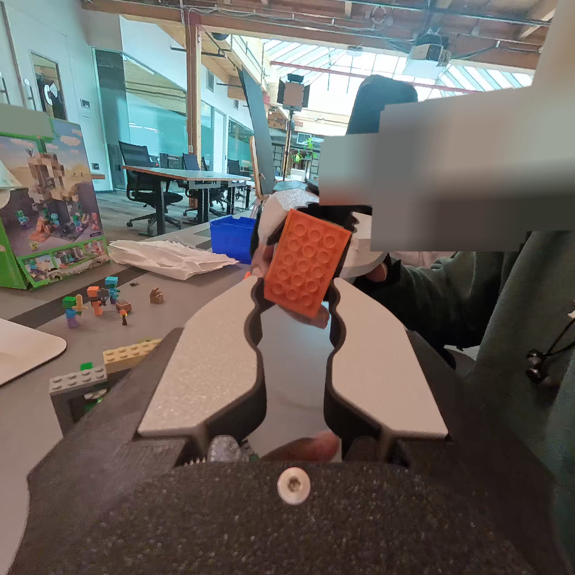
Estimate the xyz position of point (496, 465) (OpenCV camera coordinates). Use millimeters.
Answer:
(44, 37, 53)

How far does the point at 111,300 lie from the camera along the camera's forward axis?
0.463 metres

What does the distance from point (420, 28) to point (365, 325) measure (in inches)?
231.25

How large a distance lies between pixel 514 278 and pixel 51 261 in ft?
2.234

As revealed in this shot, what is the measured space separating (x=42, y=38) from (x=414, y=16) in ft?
17.835

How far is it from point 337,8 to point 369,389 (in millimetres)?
5878

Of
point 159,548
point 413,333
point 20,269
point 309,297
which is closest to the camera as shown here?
point 159,548

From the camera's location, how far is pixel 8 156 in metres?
0.428

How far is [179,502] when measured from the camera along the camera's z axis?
45mm

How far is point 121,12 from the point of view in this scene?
464.5 centimetres

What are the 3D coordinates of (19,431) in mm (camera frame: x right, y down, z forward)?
(-235, 129, 242)

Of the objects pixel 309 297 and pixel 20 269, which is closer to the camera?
pixel 309 297

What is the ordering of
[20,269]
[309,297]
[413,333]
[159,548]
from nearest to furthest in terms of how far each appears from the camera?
[159,548]
[413,333]
[309,297]
[20,269]

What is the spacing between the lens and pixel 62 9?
14.698 ft

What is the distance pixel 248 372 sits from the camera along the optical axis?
0.247 ft

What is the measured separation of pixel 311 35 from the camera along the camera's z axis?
14.516ft

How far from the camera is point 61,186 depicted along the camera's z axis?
20.14 inches

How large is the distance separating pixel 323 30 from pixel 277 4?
30.46 inches

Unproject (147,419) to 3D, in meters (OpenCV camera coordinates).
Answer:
(-0.033, 0.031, 0.063)

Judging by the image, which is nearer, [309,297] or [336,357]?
[336,357]

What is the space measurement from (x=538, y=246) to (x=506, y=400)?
146 millimetres

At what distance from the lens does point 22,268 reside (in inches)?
17.72
